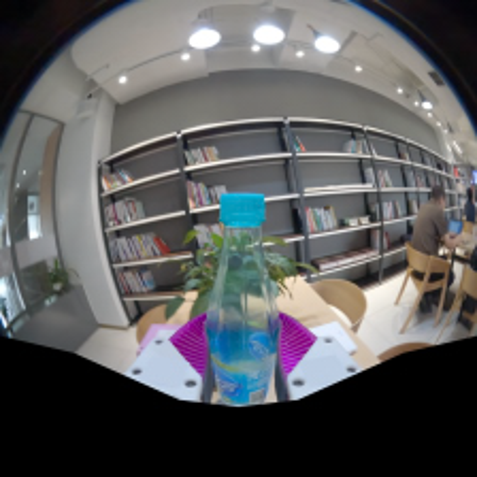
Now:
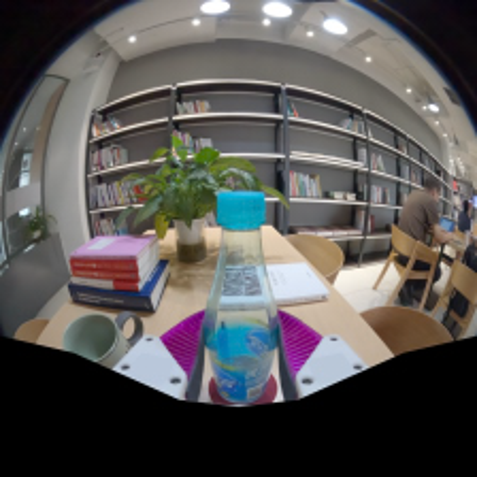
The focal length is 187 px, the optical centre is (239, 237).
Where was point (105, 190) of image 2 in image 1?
[126, 244]
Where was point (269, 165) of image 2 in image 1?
[284, 203]
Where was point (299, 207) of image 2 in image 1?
[318, 242]
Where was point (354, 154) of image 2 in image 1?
[362, 176]
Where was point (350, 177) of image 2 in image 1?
[361, 200]
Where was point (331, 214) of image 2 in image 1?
[348, 240]
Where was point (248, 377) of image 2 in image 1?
moved
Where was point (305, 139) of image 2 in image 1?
[314, 171]
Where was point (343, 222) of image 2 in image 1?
[361, 245]
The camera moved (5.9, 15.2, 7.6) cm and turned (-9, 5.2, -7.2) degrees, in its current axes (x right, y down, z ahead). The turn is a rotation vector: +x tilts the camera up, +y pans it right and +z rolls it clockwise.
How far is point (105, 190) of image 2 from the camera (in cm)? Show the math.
In image 1: (126, 244)
Lens distortion: too large to triangulate
Estimated depth ≈ 162.0 cm
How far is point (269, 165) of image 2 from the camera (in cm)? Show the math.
In image 1: (284, 203)
Lens distortion: too large to triangulate
Estimated depth ≈ 189.9 cm
